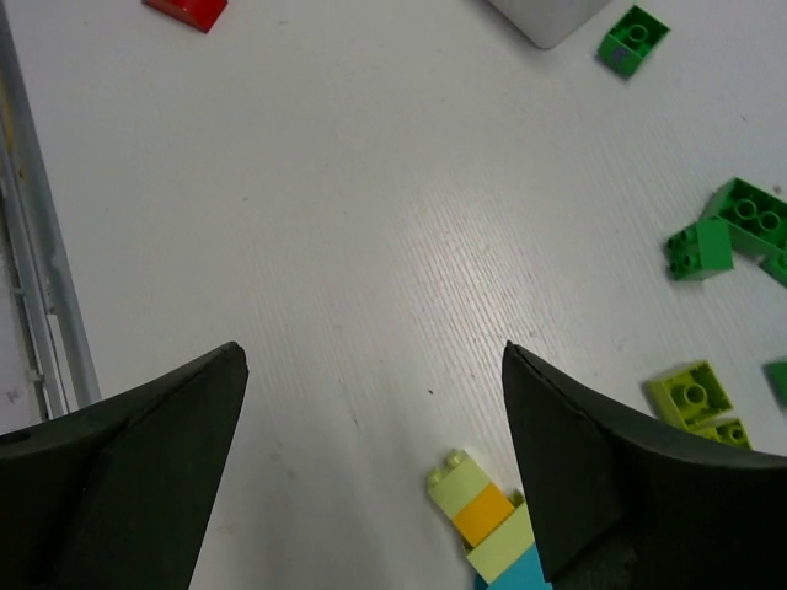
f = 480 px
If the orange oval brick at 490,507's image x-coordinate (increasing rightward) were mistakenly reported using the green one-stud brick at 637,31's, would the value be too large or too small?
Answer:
too large
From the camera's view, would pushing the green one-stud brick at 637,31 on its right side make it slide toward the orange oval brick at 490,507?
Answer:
yes
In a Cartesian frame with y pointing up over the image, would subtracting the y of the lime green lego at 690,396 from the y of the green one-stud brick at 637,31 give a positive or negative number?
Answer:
positive
